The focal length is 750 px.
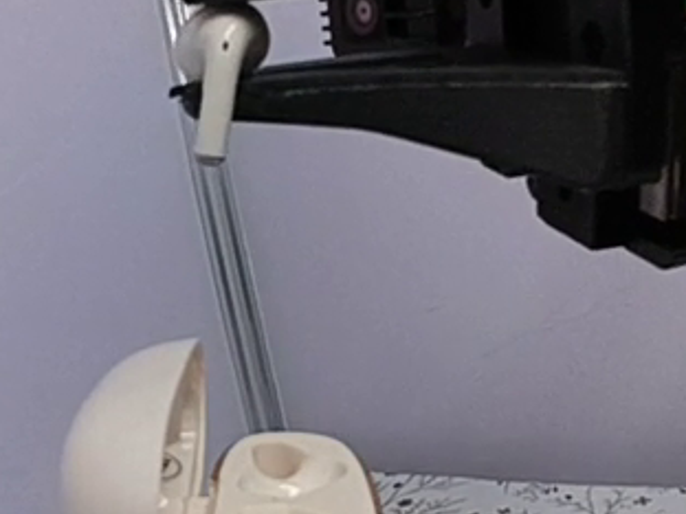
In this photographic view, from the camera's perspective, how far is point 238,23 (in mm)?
123

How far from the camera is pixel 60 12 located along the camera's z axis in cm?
69.7

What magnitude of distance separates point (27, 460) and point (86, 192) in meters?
0.27

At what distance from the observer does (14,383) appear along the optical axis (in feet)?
2.02

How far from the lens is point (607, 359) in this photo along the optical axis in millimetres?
625

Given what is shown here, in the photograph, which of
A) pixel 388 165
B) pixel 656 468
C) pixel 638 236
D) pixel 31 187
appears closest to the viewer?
pixel 638 236

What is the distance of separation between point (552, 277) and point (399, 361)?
7.46 inches

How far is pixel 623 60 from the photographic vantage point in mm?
122

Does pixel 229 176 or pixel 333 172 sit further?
pixel 229 176

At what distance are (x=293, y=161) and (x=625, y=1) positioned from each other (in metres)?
0.67

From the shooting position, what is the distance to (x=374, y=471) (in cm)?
79.7

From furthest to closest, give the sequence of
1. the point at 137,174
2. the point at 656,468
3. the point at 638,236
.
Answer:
the point at 137,174 → the point at 656,468 → the point at 638,236

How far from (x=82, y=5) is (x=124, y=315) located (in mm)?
326

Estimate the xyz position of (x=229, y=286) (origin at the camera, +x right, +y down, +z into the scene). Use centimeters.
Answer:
(-12.8, 3.3, 83.9)

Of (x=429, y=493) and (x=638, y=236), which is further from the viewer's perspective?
(x=429, y=493)

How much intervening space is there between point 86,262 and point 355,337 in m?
0.28

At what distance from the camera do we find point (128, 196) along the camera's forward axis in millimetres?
750

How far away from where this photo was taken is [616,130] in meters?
0.12

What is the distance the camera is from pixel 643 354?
60.5cm

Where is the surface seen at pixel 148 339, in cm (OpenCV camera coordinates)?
(-20.0, 8.4, 75.0)

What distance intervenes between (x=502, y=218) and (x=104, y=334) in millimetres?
394

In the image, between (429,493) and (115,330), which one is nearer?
(429,493)

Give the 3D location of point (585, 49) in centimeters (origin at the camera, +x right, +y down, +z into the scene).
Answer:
(4.5, -3.8, 13.1)
